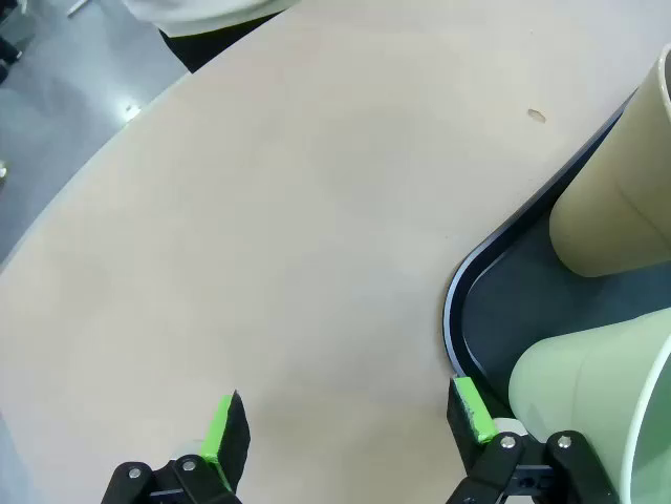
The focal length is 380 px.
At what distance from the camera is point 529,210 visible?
23.0 cm

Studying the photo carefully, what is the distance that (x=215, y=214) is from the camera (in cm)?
27.3

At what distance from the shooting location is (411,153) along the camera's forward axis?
10.26 inches

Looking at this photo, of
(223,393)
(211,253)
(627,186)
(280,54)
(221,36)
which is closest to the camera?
(627,186)

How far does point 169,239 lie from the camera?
27.6 cm

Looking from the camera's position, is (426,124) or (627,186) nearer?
(627,186)

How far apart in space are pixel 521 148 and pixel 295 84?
18.5cm

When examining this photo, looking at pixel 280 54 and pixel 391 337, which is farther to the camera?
pixel 280 54

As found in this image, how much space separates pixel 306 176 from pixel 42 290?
279 millimetres

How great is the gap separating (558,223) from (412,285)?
106 millimetres

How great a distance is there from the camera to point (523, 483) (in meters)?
0.08

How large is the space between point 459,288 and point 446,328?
0.03 metres

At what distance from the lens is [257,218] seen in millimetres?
268

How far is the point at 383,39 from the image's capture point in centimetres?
28.7

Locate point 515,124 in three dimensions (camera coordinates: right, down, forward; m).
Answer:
(0.135, -0.099, 0.254)

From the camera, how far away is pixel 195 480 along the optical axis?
0.272 ft

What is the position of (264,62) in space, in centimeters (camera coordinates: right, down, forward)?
(-6.2, -16.8, 29.9)

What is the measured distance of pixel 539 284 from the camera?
0.746 ft

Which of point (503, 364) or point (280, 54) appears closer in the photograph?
point (503, 364)

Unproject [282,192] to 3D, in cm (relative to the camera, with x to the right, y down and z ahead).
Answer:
(-3.8, -4.5, 26.9)

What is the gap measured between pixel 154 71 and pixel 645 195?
188.1 centimetres

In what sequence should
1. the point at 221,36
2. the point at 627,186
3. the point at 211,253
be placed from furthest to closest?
the point at 221,36 → the point at 211,253 → the point at 627,186

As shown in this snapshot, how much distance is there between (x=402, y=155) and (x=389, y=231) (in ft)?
0.19
